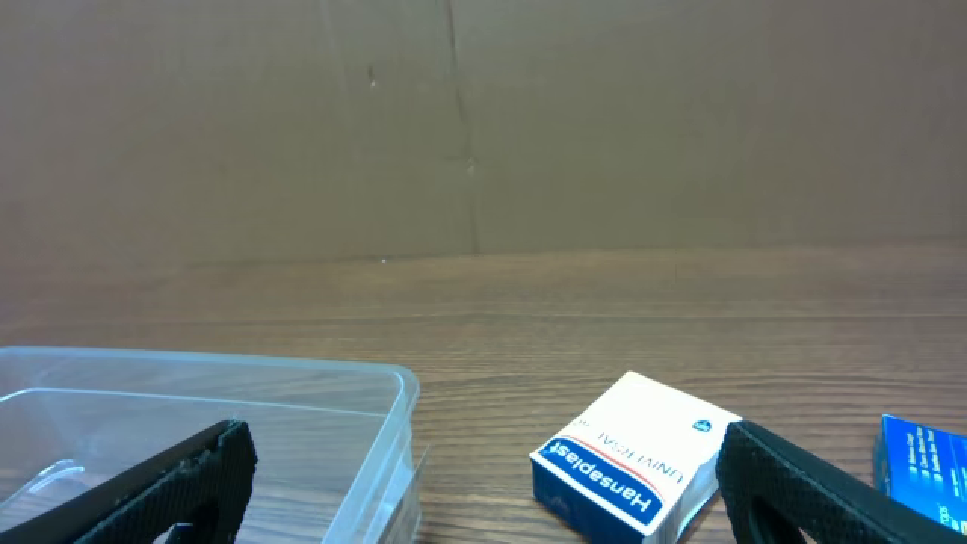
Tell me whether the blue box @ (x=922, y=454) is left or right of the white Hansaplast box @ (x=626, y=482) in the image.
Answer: right
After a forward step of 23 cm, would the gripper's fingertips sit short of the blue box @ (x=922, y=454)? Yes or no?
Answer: No.
